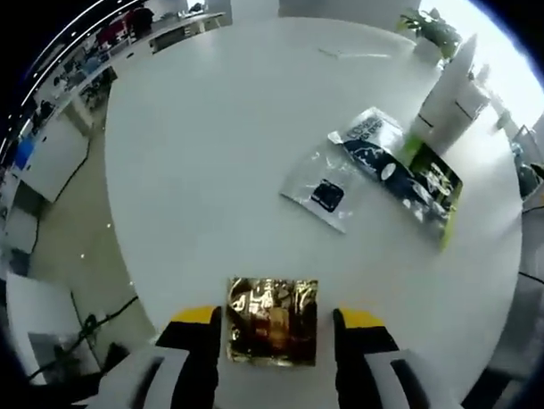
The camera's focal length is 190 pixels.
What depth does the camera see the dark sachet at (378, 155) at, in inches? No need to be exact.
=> The depth is 6 in.
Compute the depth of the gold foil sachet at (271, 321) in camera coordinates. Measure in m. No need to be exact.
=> The gold foil sachet at (271, 321) sits about 0.11 m away.
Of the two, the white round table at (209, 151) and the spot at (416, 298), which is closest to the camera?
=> The spot at (416, 298), I think.
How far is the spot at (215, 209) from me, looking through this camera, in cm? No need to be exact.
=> 15 cm, roughly.
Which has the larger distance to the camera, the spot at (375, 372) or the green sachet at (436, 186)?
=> That would be the green sachet at (436, 186).
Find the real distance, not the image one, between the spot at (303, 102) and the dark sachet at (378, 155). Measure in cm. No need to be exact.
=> Looks like 11 cm.
